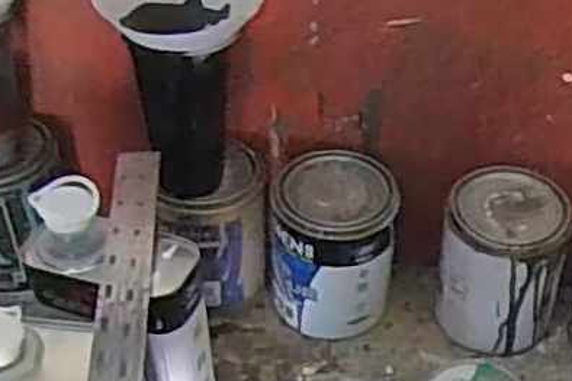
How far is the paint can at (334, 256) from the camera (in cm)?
79.0
